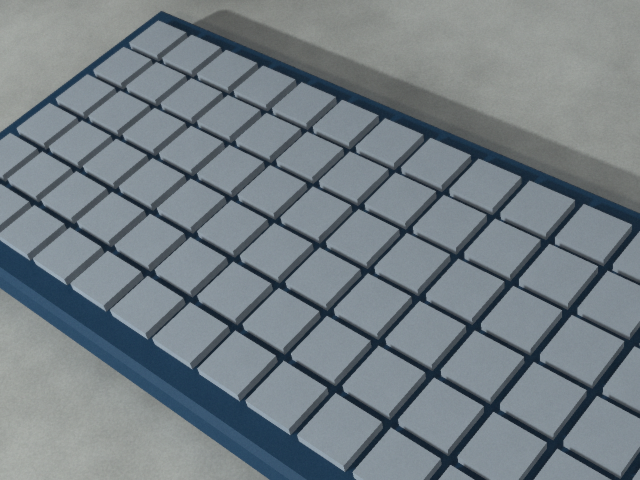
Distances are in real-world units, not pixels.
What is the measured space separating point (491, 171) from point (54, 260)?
141mm

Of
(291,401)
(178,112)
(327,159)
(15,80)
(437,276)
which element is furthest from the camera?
(15,80)

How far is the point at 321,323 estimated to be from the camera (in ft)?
0.991

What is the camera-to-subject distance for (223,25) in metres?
0.437

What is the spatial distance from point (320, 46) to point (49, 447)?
0.192m

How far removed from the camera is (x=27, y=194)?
36.3 cm

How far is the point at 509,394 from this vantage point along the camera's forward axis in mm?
277

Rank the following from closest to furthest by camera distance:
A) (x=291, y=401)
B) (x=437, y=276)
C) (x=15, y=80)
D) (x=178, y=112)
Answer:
1. (x=291, y=401)
2. (x=437, y=276)
3. (x=178, y=112)
4. (x=15, y=80)

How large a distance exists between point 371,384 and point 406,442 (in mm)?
21

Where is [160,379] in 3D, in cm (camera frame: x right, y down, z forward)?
(-4.6, 4.0, 30.2)

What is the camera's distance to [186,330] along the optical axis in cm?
30.8

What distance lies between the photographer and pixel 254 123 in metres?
0.366

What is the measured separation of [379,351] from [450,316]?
0.079ft

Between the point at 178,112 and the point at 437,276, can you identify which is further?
the point at 178,112

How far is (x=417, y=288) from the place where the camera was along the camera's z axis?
12.02 inches

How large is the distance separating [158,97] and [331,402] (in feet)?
0.497

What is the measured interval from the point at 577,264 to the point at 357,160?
82 mm

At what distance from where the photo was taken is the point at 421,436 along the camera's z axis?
274mm

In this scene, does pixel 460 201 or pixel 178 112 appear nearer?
pixel 460 201

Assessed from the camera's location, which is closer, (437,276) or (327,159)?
(437,276)

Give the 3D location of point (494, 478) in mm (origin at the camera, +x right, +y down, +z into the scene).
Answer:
(43, 59, 261)

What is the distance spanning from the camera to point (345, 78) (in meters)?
0.402

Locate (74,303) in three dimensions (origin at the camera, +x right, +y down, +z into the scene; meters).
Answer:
(-0.076, 0.020, 0.326)
